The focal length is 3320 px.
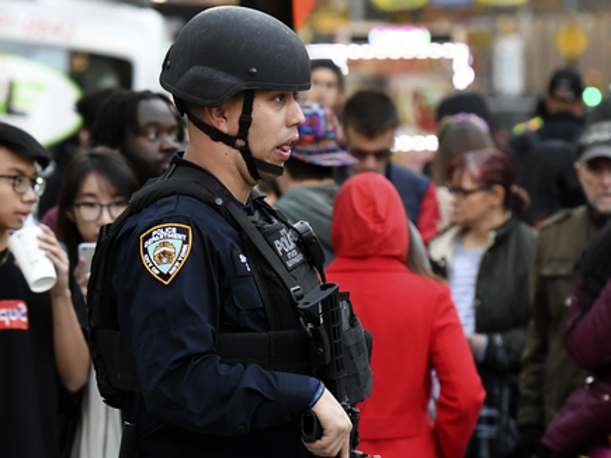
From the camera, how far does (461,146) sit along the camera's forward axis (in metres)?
16.8

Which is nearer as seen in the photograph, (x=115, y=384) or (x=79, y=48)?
(x=115, y=384)

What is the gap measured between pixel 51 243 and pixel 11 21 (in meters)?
12.8

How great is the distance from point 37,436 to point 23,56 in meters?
12.6

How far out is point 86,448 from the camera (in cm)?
1152

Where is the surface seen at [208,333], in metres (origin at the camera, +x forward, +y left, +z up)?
(7.43, 0.22, -0.23)

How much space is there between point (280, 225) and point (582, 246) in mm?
5924

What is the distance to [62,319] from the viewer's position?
36.1 feet

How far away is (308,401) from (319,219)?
17.4ft

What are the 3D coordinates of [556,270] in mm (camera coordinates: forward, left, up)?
(13928, -1054, -174)

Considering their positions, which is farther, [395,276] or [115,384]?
[395,276]

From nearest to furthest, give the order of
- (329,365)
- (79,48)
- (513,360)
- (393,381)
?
(329,365) → (393,381) → (513,360) → (79,48)

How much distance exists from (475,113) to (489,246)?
6.81 meters

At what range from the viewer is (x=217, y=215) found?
7.74 m

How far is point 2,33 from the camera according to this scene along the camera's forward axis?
2335 centimetres

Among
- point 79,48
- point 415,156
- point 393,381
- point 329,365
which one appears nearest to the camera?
point 329,365

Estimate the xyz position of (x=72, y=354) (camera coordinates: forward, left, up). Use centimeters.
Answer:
(1103, 77, -42)

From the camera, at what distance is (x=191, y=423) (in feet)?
24.2

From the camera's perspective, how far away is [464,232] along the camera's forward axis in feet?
50.7

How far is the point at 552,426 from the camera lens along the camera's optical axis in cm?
1196

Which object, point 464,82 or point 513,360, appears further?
point 464,82

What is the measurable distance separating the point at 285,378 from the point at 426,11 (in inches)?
2534

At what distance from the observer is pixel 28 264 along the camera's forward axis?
10.5 m
